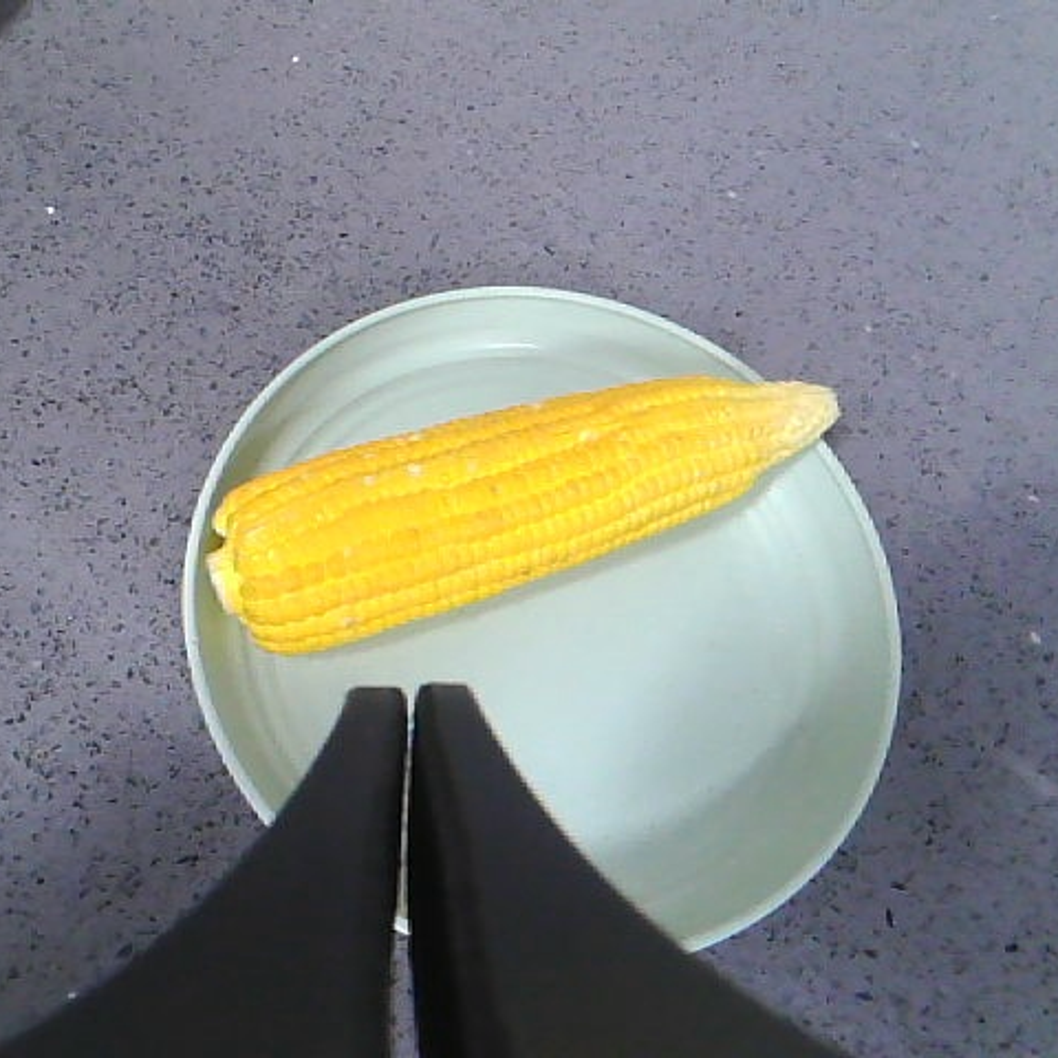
* **the corn near (358, 541) tip-to-tip length:** 17.9 centimetres
* **the corn near (358, 541) aperture needed:** 4.5 centimetres
